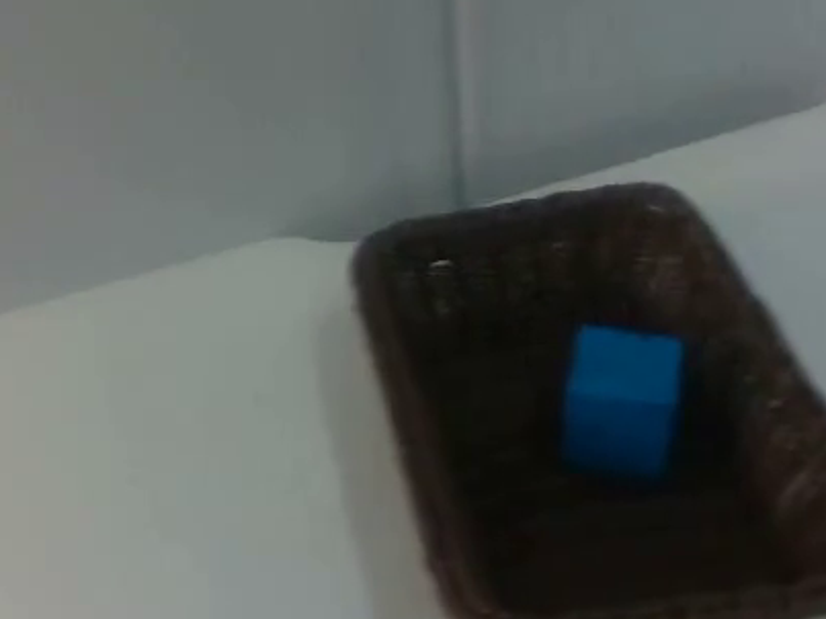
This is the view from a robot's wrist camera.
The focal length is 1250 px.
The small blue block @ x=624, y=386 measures 5.0 centimetres across.
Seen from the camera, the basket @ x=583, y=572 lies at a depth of 58.6 centimetres.
